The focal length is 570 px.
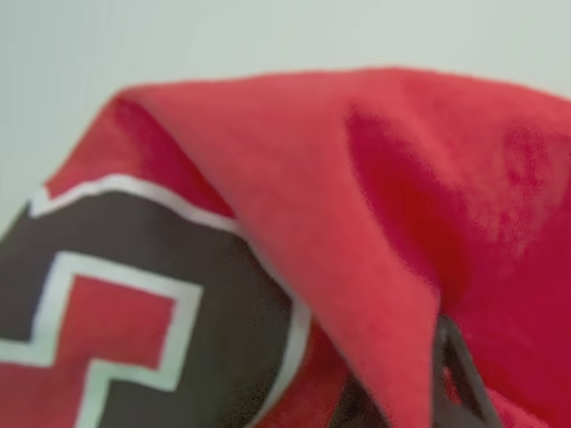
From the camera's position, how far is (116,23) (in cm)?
54.7

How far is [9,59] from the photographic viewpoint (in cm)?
51.8

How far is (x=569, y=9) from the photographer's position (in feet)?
2.559

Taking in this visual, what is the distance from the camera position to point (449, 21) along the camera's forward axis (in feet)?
2.294

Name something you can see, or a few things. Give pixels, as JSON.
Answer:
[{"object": "jersey", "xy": [212, 344]}]

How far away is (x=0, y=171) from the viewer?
532mm

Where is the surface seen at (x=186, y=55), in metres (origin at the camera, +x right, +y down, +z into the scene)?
(-0.088, -0.146, 0.577)

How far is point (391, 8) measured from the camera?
0.660 m

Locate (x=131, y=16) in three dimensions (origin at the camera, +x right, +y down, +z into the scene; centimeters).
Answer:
(-12.9, -16.9, 55.0)

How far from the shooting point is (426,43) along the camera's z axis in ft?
2.275

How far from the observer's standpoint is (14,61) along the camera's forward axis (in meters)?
0.520
